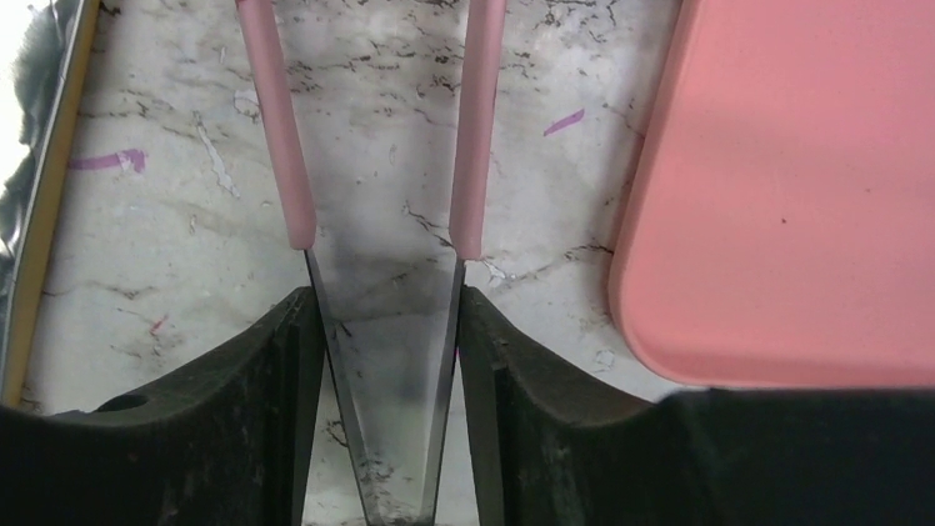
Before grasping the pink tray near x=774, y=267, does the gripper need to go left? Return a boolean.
False
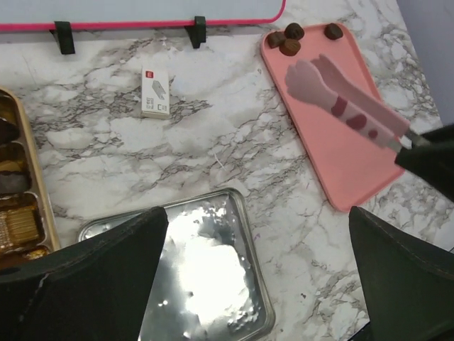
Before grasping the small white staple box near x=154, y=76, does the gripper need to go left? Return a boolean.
True
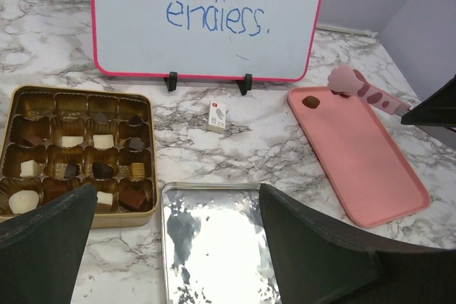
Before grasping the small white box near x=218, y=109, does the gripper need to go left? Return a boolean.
False
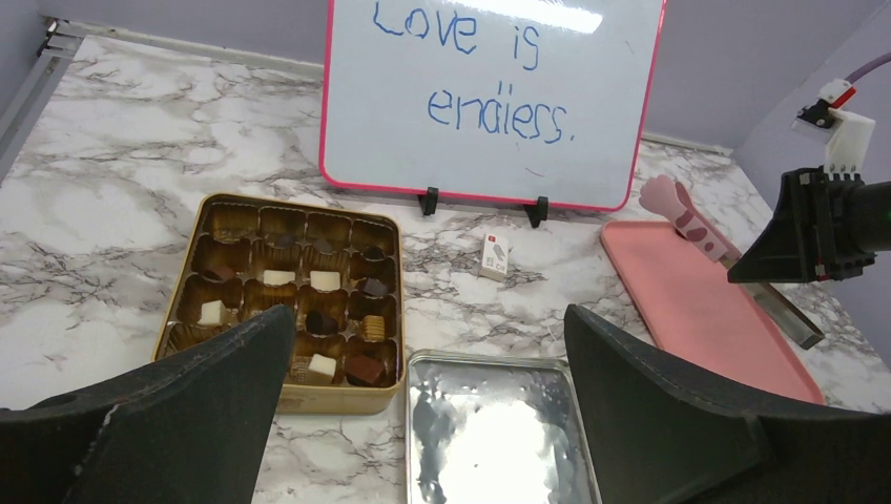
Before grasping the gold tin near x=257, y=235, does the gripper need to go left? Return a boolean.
True
